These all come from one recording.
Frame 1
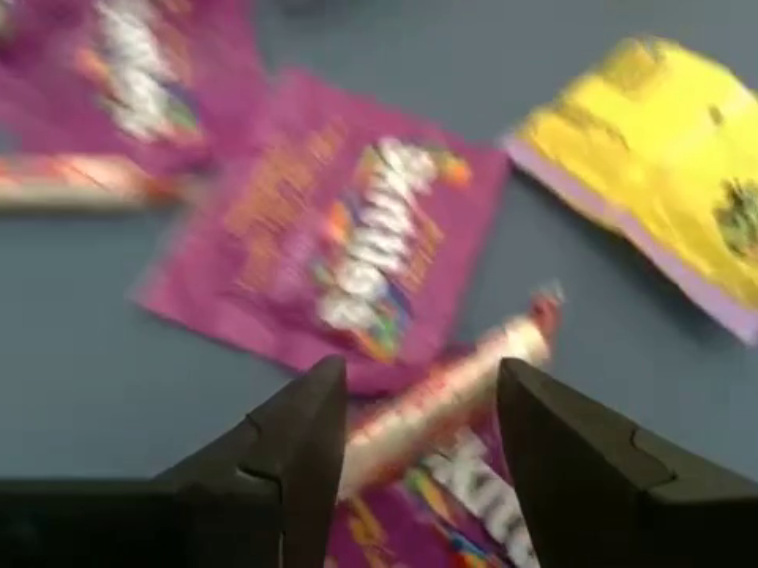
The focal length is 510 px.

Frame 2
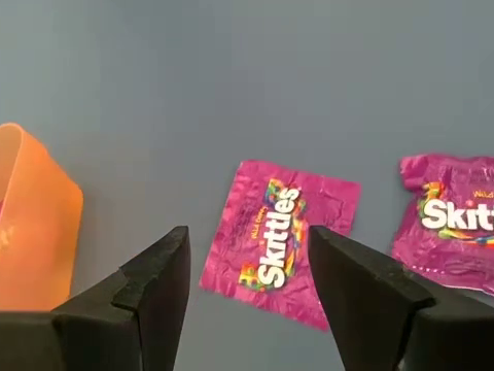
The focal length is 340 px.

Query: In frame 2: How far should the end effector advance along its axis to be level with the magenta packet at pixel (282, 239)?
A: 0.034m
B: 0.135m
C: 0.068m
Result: C
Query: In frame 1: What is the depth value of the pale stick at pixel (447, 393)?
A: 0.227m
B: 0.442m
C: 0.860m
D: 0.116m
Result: D
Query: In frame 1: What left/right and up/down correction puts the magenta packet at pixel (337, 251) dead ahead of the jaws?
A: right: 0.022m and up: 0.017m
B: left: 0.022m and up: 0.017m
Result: B
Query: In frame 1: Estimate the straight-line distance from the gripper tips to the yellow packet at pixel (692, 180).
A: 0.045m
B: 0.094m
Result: B
